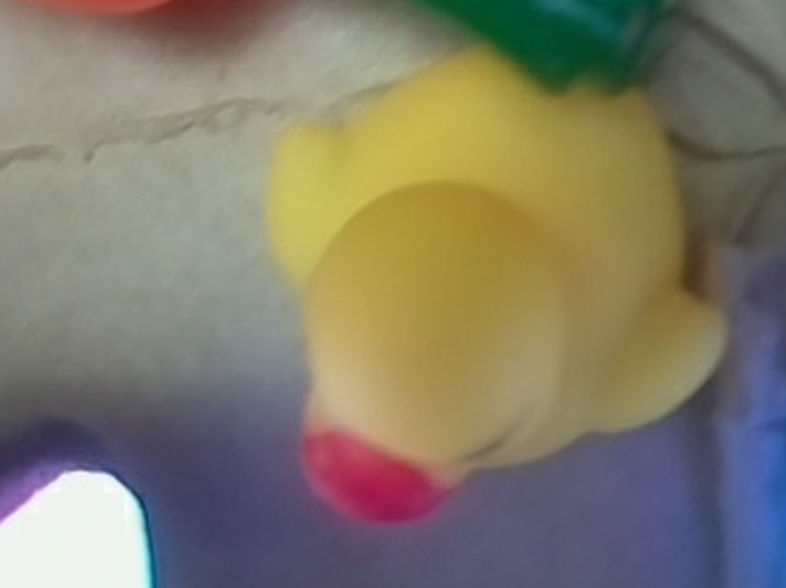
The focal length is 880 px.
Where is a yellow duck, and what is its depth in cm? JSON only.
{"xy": [480, 239], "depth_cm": 5.6}
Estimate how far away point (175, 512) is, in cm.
8.2
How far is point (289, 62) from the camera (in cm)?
7.9
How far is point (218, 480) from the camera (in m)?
0.081
